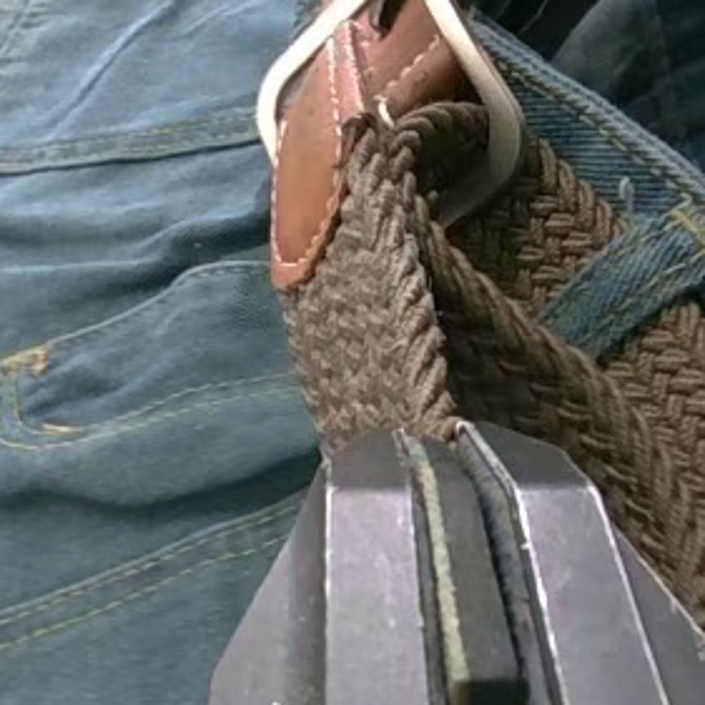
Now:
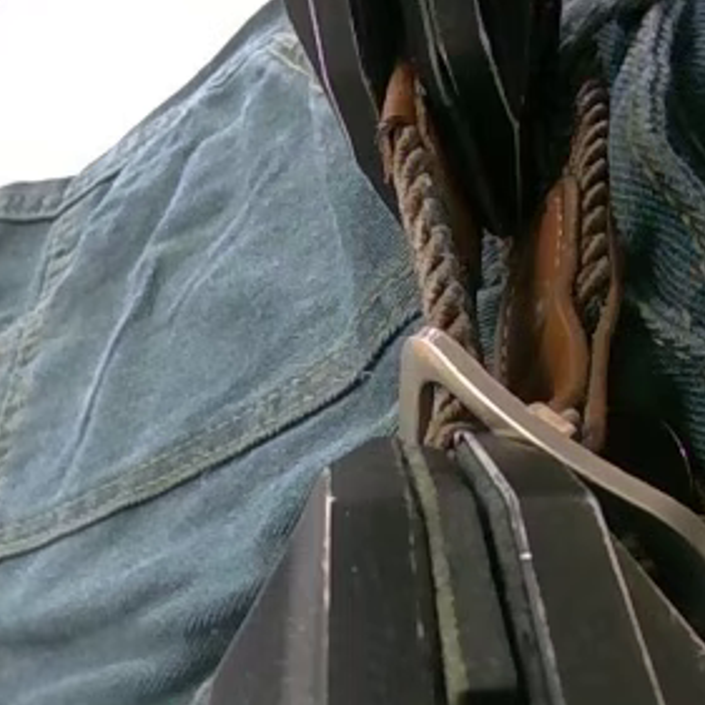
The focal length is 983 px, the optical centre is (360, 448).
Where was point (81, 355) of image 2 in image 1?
[90, 37]
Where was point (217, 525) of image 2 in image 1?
[211, 189]
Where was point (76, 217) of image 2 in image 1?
out of view
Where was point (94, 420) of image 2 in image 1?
[98, 90]
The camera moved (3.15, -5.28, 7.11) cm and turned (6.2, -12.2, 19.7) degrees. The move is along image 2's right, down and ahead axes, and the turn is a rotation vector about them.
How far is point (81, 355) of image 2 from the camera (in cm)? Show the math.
Same point in image 1: (90, 37)
Lens distortion: small
Corrected for the turn = (90, 37) rotated by (-6.2, 12.2, -19.7) degrees = (213, 241)
Disparity in x = 213 - 81 = 132 px
Pixels from centre = 213 - 360 = -147 px
Depth = (focal length * move right - pixels from centre * move ahead) / disparity = (983 * 3.15 - (-147) * 7.11) / 132 = (3096.45 - (-1045.17)) / 132 = 4141.62 / 132 = 31.4 cm
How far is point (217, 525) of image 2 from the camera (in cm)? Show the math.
Same point in image 1: (211, 189)
Lens distortion: small
Corrected for the turn = (211, 189) rotated by (-6.2, 12.2, -19.7) degrees = (361, 329)
Disparity in y = 329 - 525 = -196 px
Pixels from centre = 329 - 448 = -119 px
Depth = (focal length * move down - pixels from centre * move ahead) / disparity = (983 * (-5.28) - (-119) * 7.11) / (-196) = (-5190.24 - (-846.09)) / (-196) = -4344.15 / (-196) = 22.2 cm
